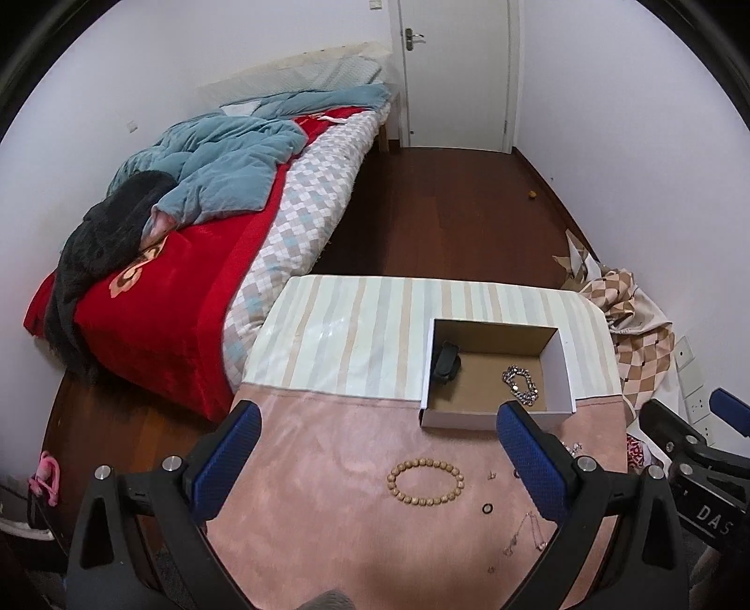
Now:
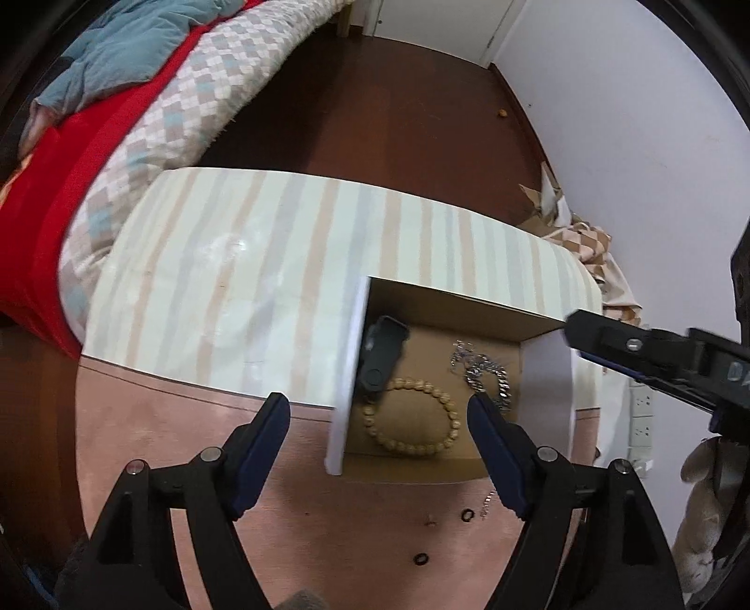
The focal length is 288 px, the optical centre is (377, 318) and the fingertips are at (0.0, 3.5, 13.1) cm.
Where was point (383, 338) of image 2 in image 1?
[446, 351]
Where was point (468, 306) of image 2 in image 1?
[498, 331]
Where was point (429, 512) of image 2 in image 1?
[491, 468]
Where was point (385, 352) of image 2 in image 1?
[448, 356]
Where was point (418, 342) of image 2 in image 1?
[471, 362]
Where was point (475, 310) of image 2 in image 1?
[503, 333]
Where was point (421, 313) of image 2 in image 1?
[471, 344]
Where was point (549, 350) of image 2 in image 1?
[554, 350]
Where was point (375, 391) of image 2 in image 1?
[444, 381]
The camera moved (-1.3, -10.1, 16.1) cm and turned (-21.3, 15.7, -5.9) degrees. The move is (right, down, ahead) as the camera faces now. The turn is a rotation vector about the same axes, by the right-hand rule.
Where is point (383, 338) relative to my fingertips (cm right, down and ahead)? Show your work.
Same point in image 1: (446, 351)
Lens distortion: small
With the camera's turn undone = (446, 351) rotated by (21.3, -15.7, 5.9) degrees = (368, 245)
Parallax in y = 245 - 338 = -93 px
Pixels from centre = 245 - 318 = -73 px
Depth = (focal length · move down - pixels from centre · move ahead) / parallax = (288 · (-10.1) - (-73) · 16.1) / (-93) = (-2908.8 - (-1175.3)) / (-93) = -1733.5 / (-93) = 18.6 cm
Right of the camera = (x - centre x) · depth / focal length = (383 - 377) · 18.6 / 288 = 0.4 cm
Down from the camera = (y - centre y) · depth / focal length = (338 - 318) · 18.6 / 288 = 1.3 cm
From the fingertips = (right, down, depth) - fingertips = (0.4, 1.3, 18.6) - (0.0, 3.5, 13.1) = (0.4, -2.2, 5.5) cm
Between the fingers? no
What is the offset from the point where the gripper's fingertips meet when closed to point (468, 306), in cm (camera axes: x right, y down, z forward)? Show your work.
Same point in image 1: (498, 331)
Lens distortion: small
With the camera's turn undone = (498, 331) rotated by (21.3, -15.7, 5.9) degrees = (419, 231)
Parallax in y = 231 - 306 = -75 px
Pixels from centre = 231 - 318 = -87 px
Depth = (focal length · move down - pixels from centre · move ahead) / parallax = (288 · (-10.1) - (-87) · 16.1) / (-75) = (-2908.8 - (-1400.7)) / (-75) = -1508.1 / (-75) = 20.1 cm
Right of the camera ≈ 6.6 cm
Down from the camera ≈ -0.9 cm
From the fingertips = (right, down, depth) - fingertips = (6.6, -0.9, 20.1) - (0.0, 3.5, 13.1) = (6.6, -4.4, 7.0) cm
Between the fingers? no
